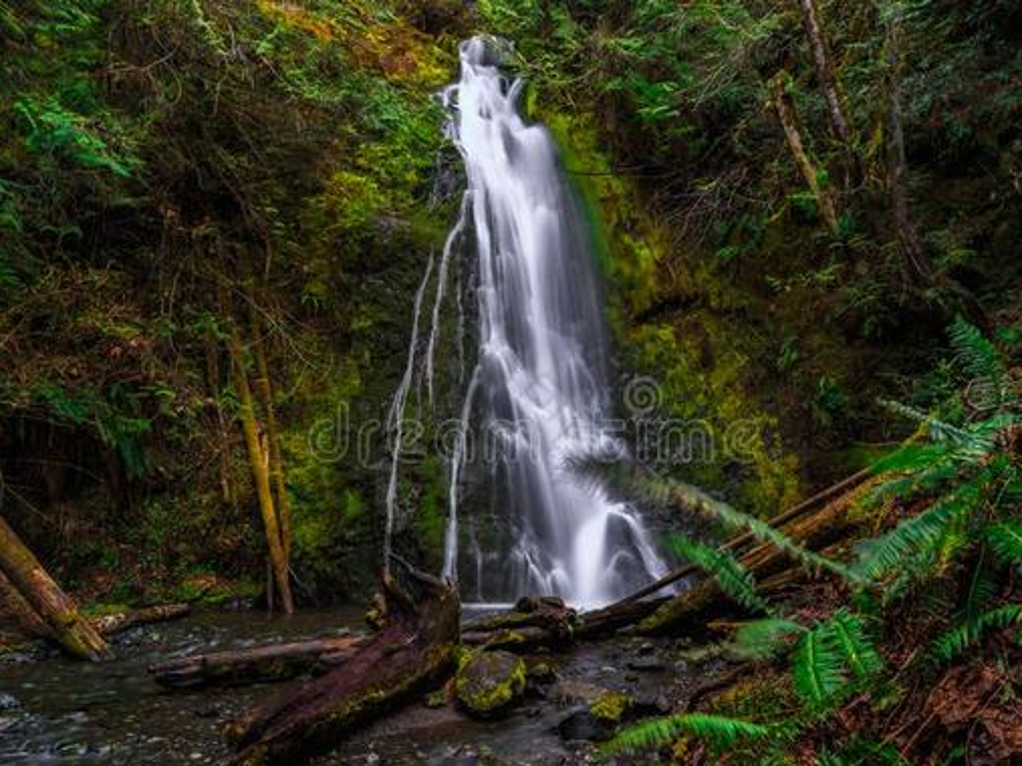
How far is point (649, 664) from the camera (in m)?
4.400
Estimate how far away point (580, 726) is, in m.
3.510
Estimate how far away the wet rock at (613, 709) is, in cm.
365.2
